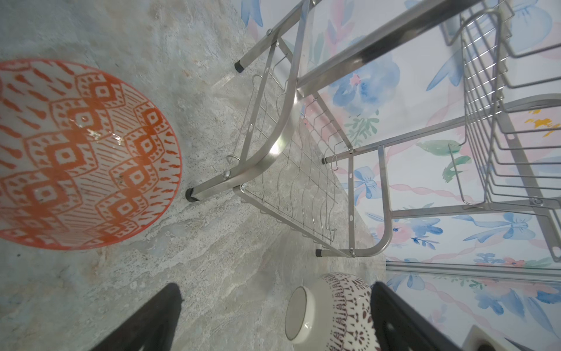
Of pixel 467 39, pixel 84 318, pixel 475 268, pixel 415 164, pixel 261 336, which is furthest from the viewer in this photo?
pixel 475 268

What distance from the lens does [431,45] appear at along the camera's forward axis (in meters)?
0.343

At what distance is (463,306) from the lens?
0.698m

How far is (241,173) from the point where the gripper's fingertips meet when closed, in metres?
0.105

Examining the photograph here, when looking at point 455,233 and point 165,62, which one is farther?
point 455,233

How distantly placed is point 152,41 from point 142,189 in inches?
6.79

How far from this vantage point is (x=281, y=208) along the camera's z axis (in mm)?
367

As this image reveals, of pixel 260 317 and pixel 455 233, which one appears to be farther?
pixel 455 233

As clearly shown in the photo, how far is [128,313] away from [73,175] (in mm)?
121

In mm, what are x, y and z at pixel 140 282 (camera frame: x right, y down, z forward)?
(-129, 91, 186)

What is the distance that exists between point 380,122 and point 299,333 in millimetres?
444

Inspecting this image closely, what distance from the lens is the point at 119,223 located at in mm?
153

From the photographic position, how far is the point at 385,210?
1.229 ft

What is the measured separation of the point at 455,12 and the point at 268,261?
31.8cm

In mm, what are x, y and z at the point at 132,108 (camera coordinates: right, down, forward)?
(-122, -57, 167)

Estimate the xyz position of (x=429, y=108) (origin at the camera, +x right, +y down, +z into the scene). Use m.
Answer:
(0.323, -0.142, 0.414)

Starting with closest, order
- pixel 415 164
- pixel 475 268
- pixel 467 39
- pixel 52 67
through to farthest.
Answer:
pixel 52 67
pixel 467 39
pixel 415 164
pixel 475 268

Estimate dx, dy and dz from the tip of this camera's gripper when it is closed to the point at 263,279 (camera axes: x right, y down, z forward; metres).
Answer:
(-0.019, 0.092, 0.209)

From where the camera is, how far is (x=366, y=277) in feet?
2.127

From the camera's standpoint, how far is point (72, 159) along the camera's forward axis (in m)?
0.158

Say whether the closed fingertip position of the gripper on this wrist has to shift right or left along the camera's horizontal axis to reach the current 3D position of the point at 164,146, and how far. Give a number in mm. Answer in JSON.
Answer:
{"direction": "left", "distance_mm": 101}

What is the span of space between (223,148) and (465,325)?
96.1cm

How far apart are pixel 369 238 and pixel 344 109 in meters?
0.491

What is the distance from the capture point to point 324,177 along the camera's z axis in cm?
53.3

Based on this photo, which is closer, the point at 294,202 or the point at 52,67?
the point at 52,67

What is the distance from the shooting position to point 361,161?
562mm

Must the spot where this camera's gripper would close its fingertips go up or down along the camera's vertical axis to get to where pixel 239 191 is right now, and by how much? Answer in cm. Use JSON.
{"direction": "up", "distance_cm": 4.0}
